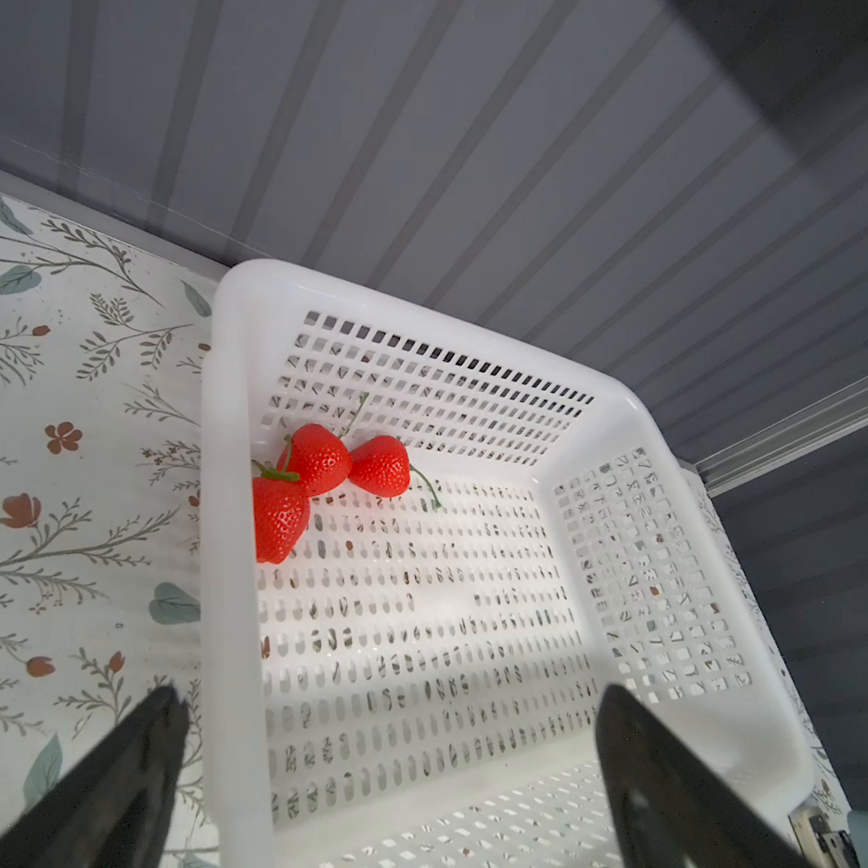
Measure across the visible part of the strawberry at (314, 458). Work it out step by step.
Real span ≈ 3.8 cm
Opposite edges: (291, 436), (341, 483)
Apparent span = √((341 - 291)² + (483 - 436)²) = 69 px
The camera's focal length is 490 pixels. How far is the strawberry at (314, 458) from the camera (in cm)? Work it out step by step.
Distance = focal length × real span / apparent span = 490 × 3.8 / 69 = 27.0 cm
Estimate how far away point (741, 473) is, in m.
0.685
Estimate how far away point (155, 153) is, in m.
0.324
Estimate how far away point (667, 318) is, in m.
0.478
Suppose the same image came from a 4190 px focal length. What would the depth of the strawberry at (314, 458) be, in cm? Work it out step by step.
Distance = focal length × real span / apparent span = 4190 × 3.8 / 69 = 230.8 cm
